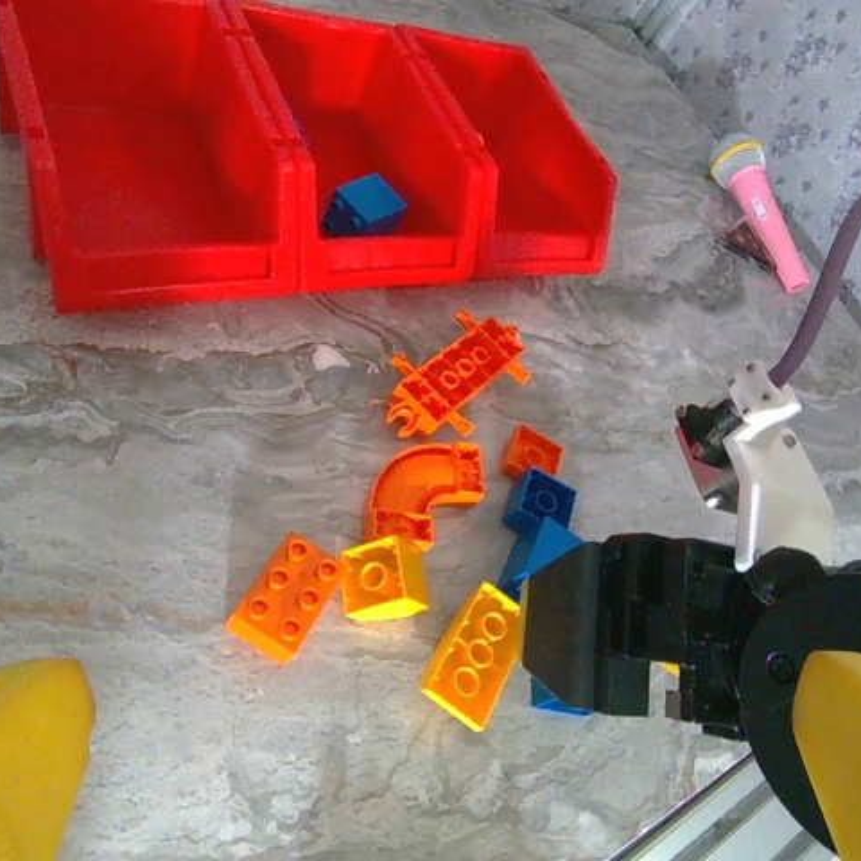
The red containers at (153, 162) sits 418 mm from the gripper's fingertips.
